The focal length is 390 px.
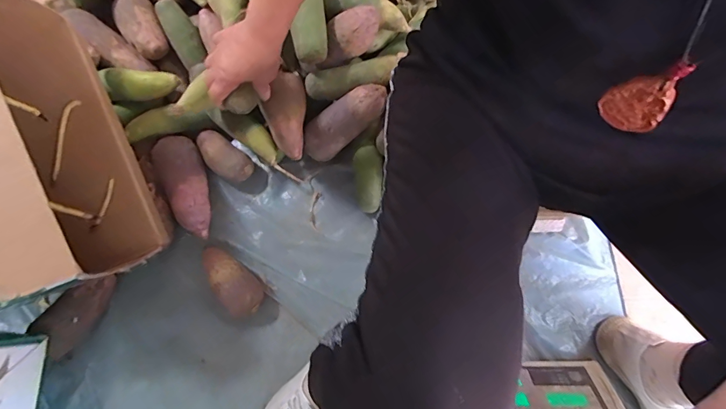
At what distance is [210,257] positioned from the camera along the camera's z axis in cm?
65.1

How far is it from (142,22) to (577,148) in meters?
0.72

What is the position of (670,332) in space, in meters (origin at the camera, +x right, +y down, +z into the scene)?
(0.487, 0.203, 0.611)

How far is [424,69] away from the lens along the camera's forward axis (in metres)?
0.38

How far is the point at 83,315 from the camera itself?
0.62 metres

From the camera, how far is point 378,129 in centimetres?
68.6

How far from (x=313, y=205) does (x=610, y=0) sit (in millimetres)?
564

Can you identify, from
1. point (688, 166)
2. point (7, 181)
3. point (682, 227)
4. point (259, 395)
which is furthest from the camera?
point (259, 395)

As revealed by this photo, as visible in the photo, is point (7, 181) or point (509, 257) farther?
point (7, 181)

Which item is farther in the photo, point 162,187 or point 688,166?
point 162,187

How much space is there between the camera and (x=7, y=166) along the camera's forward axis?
436 millimetres

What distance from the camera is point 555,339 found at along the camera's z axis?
0.63 m

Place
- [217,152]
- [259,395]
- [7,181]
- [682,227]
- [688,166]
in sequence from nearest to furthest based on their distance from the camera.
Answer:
[688,166], [682,227], [7,181], [259,395], [217,152]

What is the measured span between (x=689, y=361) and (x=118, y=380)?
2.699 feet

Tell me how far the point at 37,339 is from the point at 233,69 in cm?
49.7

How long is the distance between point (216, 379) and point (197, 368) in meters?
0.04

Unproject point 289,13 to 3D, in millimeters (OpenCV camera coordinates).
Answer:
(-80, -207, 418)

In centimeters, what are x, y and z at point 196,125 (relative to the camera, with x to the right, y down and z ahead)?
(-30.7, -14.5, 70.8)

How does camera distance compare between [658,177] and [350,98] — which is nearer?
[658,177]

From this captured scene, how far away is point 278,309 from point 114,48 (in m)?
0.54

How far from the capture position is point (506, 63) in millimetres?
288

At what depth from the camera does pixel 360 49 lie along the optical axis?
26.25 inches

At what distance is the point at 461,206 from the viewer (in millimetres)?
336
